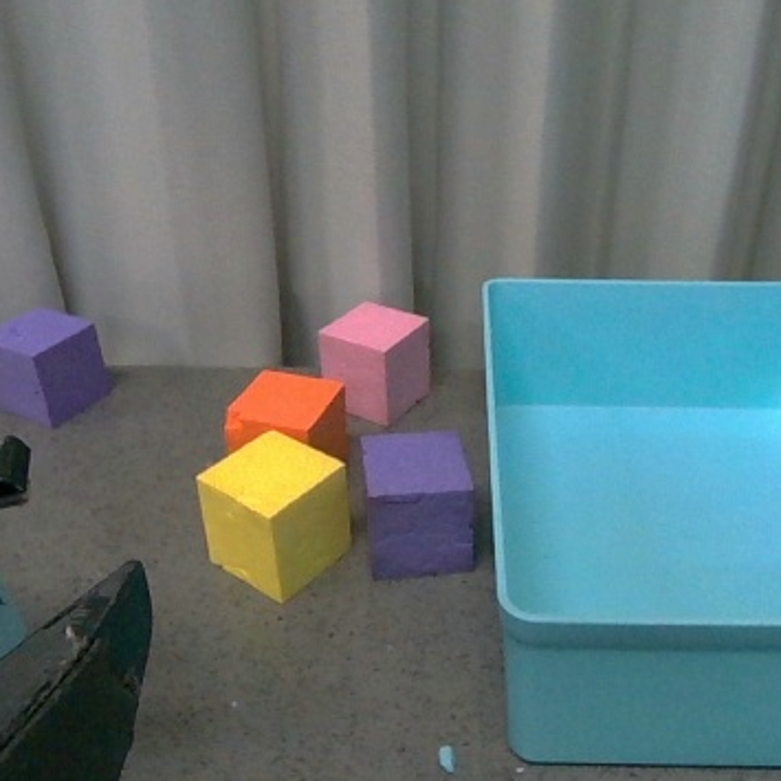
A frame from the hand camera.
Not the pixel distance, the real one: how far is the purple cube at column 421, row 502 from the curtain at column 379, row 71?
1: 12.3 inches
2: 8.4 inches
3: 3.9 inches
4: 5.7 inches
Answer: 1
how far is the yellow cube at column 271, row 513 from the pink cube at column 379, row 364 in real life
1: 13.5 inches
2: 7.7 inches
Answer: 2
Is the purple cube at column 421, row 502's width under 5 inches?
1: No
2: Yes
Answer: 2
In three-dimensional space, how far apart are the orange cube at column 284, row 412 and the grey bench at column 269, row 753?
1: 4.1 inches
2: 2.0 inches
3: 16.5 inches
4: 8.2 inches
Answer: 4
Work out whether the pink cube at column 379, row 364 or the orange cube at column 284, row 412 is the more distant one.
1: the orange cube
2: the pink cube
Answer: 2
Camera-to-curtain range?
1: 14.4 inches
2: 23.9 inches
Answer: 2
